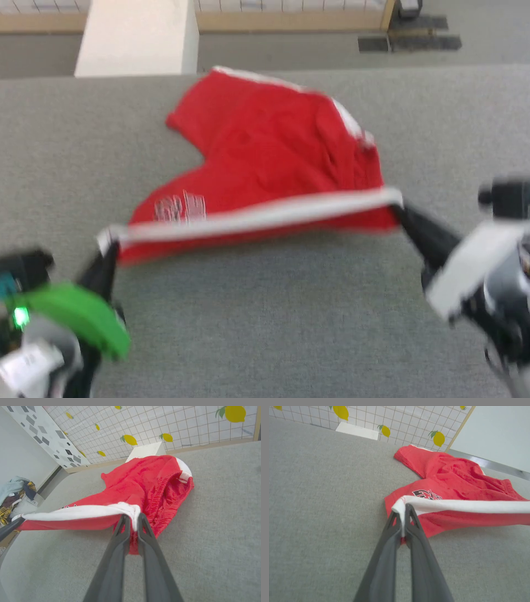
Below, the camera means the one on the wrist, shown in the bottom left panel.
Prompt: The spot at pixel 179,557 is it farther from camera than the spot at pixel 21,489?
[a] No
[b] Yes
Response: a

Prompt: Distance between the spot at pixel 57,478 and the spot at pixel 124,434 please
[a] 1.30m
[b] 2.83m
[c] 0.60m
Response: a

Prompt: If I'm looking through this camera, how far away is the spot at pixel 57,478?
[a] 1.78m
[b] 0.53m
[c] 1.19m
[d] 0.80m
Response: a

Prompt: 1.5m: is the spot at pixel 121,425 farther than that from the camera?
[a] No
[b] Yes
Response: a

